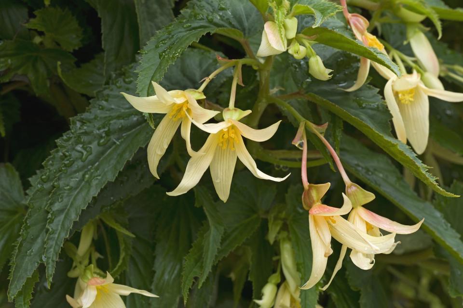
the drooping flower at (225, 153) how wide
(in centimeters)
5.8 centimeters
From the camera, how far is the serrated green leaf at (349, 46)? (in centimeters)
36.3 centimeters
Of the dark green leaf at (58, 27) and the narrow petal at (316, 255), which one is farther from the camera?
The dark green leaf
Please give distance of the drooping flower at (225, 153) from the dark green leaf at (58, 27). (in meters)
0.152 meters
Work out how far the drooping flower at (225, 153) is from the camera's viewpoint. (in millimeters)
374 millimeters
